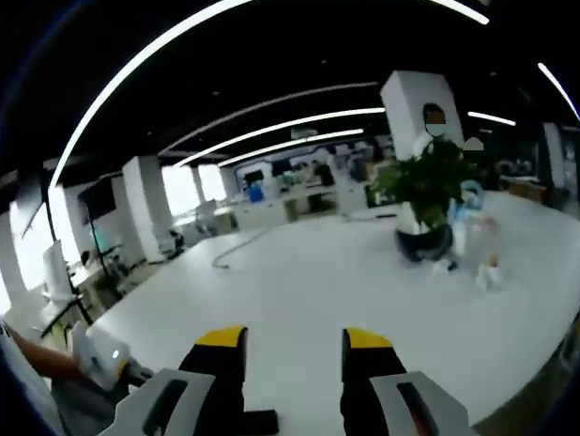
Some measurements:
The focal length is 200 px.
Which of the spot at pixel column 167, row 338 and the potted plant near column 424, row 203 is at the greater distance from the camera?

Between the spot at pixel column 167, row 338 and the potted plant near column 424, row 203, the more distant from the lens is the potted plant near column 424, row 203.

What's the distance from my viewpoint to the spot at pixel column 379, row 283?

The z-distance from the camera to the spot at pixel column 379, row 283 is 41.2 cm.

Measure the straight-line distance from the potted plant near column 424, row 203 to the spot at pixel column 243, row 149.

The distance of the potted plant near column 424, row 203 from the spot at pixel column 243, row 149 is about 574.7 cm.

Determine whether the spot at pixel column 171, row 209 is positioned farther from the camera than the spot at pixel column 215, row 282.

yep

i need the depth for the spot at pixel column 409, row 341

The spot at pixel column 409, row 341 is at a depth of 22.7 cm.

what depth is the spot at pixel column 416, row 295 at

Judging by eye, the spot at pixel column 416, row 295 is 32.7 cm from the camera.

Are the camera and the spot at pixel column 243, row 149 separated by more than 1000 cm?

nope

